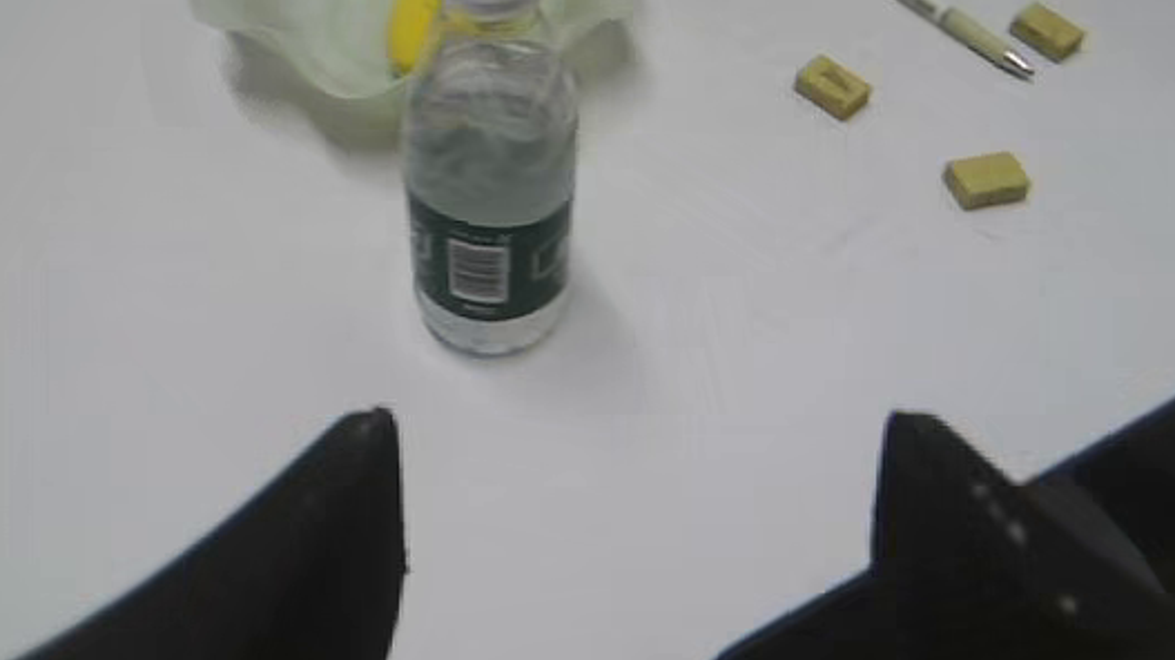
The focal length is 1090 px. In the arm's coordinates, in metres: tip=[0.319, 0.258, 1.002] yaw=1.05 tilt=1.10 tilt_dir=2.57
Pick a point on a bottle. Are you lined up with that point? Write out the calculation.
Bottle: at (484, 168)
Going straight down, the gripper lands: below the picture
Gap right in the picture ≈ -0.031 m
Gap up in the picture ≈ 0.182 m
Picture right, in the arm's axes = (cos(yaw), sin(yaw)) = (cos(1.05), sin(1.05)) = (0.498, 0.867)
Picture up, in the arm's axes = (-sin(yaw), cos(yaw)) = (-0.867, 0.498)
Move = gap right · picture right + gap up · picture up = -0.031 · (0.498, 0.867) + 0.182 · (-0.867, 0.498) = (-0.173, 0.064) m
Goal = tip + move = (0.319, 0.258) + (-0.173, 0.064) = (0.146, 0.322) m
Distance to move = √((-0.173)² + 0.064²) = 0.184 m
Lined up (within 0.02 m)? 0.184 ≥ 0.02, so no
